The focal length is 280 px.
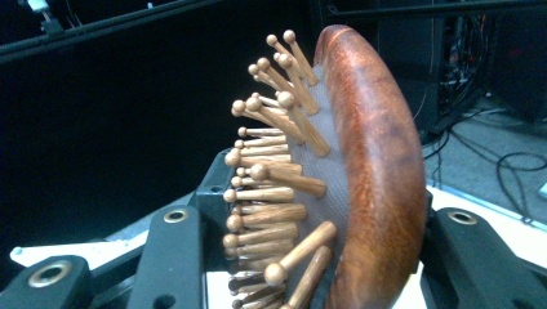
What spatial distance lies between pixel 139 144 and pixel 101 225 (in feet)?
1.18

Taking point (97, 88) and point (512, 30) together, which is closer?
point (97, 88)

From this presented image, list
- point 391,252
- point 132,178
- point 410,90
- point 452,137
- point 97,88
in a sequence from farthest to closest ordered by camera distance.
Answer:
point 452,137 → point 410,90 → point 132,178 → point 97,88 → point 391,252

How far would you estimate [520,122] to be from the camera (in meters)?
1.58

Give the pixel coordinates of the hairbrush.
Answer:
[368,168]

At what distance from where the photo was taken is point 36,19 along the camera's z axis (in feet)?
2.69

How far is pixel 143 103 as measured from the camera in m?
1.06

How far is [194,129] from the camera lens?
1.21 metres

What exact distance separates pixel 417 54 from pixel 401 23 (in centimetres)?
16.7

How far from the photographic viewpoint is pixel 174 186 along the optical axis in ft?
4.08

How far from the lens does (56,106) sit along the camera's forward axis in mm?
909

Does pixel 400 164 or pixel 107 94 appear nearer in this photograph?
pixel 400 164

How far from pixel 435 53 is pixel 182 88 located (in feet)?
3.84

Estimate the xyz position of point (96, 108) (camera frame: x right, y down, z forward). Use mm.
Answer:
(-618, -159, 974)

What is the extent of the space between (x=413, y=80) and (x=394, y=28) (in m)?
0.28

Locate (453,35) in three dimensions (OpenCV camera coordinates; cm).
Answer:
(95.5, -63.0, 147.2)

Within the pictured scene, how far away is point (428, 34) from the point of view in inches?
50.54

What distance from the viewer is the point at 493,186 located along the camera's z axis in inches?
49.79
